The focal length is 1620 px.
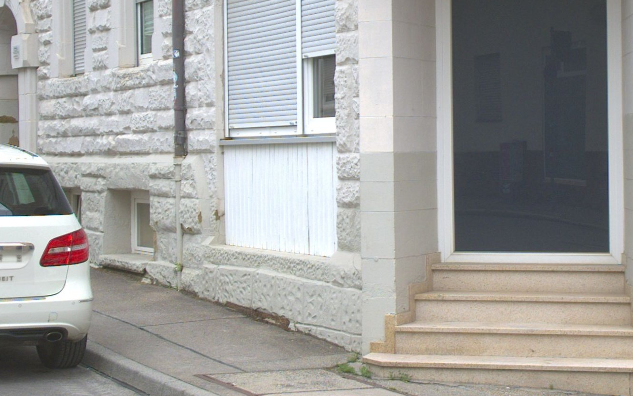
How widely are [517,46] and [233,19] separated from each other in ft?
11.3

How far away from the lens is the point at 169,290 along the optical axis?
1479 cm

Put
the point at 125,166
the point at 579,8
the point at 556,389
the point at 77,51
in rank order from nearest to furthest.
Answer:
the point at 556,389 < the point at 579,8 < the point at 125,166 < the point at 77,51

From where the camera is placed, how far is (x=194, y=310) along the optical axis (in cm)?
1346

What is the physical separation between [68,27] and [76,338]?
8098 mm

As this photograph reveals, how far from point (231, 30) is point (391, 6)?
3.33 m

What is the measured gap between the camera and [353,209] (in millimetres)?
11446

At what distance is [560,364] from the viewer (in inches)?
401

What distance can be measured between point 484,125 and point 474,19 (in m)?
0.71

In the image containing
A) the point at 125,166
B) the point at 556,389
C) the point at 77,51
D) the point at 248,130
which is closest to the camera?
the point at 556,389

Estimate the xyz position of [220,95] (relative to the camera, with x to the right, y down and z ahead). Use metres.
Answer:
(-0.81, -0.86, 13.73)

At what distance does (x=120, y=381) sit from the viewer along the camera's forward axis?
10.9 meters

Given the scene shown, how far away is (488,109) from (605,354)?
188 cm

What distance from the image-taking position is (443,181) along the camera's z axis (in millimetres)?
10898

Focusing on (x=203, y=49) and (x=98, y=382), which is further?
(x=203, y=49)

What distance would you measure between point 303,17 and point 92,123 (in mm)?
5425

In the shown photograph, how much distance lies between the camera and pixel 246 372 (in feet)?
35.4

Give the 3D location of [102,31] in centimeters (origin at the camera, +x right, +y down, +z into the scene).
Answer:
(-223, -172, 1694)

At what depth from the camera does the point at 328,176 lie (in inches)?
475

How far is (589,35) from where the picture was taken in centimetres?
1076

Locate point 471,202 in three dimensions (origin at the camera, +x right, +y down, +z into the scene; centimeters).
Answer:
(105, 3, 1102)

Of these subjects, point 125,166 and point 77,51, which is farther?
point 77,51

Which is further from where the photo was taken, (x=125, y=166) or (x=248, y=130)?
(x=125, y=166)
